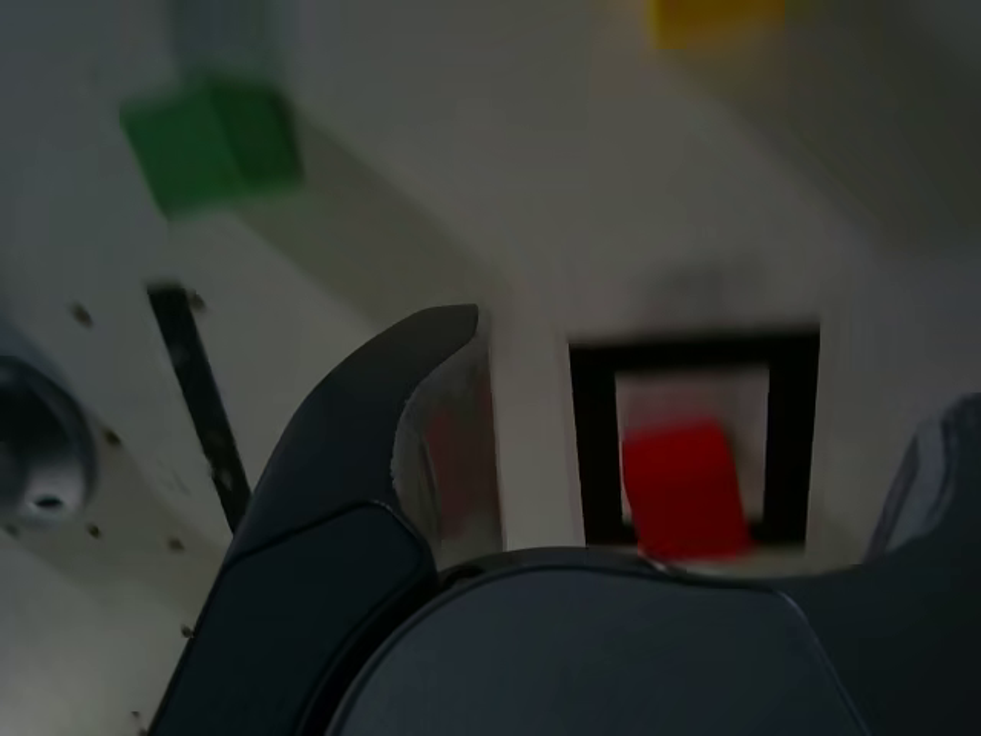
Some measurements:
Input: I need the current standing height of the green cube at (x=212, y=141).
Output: ~4 cm
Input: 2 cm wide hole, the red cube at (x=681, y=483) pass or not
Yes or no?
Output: No
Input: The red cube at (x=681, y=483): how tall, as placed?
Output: ~5 cm
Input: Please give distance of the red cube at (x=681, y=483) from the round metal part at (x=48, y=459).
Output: ~31 cm
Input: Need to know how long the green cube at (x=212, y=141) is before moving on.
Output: ~6 cm
